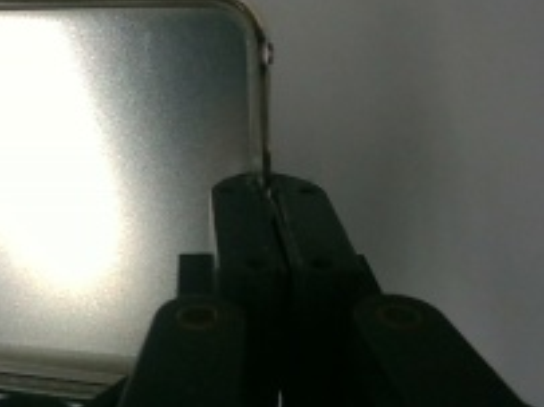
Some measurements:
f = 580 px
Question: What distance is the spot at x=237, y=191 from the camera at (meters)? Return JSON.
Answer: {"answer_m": 0.098}

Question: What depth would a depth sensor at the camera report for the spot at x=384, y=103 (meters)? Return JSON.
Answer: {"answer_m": 0.160}

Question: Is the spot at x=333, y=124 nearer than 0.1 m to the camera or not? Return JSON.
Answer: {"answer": false}

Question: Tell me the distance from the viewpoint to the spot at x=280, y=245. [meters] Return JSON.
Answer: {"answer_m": 0.085}

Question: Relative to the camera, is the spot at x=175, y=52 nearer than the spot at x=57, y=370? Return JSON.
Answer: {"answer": true}

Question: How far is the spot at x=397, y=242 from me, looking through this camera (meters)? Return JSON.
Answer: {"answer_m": 0.157}

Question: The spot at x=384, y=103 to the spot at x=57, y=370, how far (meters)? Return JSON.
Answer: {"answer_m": 0.106}

